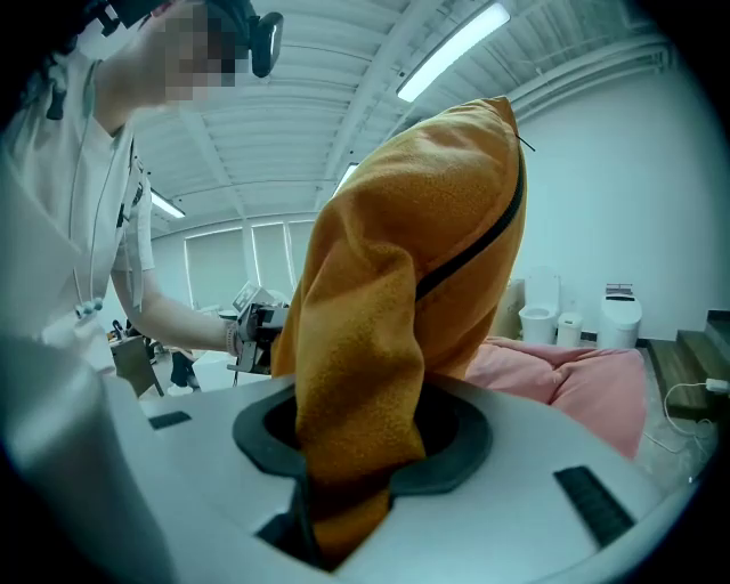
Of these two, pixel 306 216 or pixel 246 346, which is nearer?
pixel 246 346

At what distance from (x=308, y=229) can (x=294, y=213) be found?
565 mm

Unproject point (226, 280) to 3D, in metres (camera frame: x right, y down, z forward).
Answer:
(-3.493, -0.279, 3.736)

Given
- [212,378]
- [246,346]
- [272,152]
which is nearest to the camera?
[246,346]

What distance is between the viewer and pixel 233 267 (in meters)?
3.782

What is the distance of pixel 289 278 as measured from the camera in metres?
4.303

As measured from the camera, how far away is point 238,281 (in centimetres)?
384.8

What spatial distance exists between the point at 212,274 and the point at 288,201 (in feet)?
8.804

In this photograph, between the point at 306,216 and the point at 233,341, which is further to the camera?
the point at 306,216

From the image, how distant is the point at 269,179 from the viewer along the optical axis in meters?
2.610

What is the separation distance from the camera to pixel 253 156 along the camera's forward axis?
1.898 metres

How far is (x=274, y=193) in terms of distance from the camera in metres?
3.139

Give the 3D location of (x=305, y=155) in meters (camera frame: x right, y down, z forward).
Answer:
(-0.904, -2.117, 2.216)

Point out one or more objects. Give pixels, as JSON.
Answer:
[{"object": "pillow", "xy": [399, 298]}]

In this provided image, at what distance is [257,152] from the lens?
72.32 inches

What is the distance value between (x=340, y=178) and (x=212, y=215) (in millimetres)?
3153

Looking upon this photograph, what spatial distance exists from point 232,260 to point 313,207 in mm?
2503

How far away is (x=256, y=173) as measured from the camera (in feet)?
7.616
